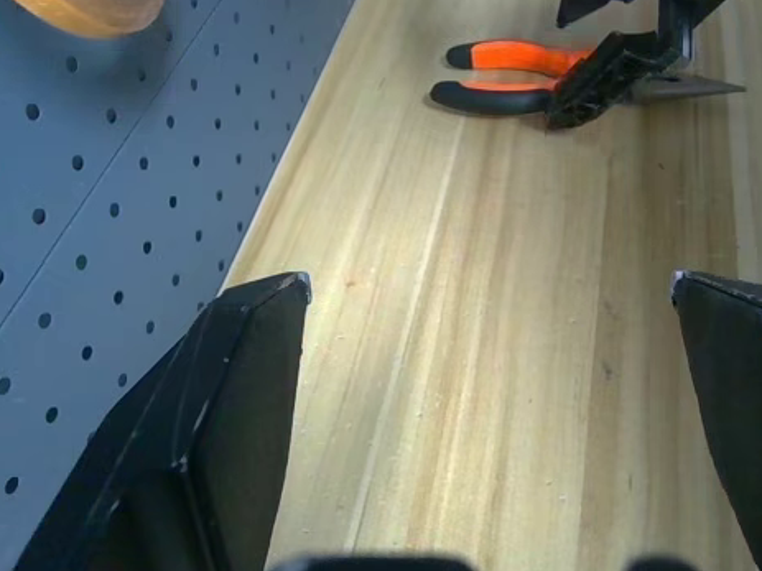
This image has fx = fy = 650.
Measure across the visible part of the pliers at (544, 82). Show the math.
Physical span: about 13.6 cm
Edges: (431, 89), (686, 74)
Span in the image = sqrt((686 - 431)^2 + (89 - 74)^2) = 255 px
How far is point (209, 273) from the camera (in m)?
0.319
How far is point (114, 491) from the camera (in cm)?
6.0
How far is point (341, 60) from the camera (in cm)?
41.9
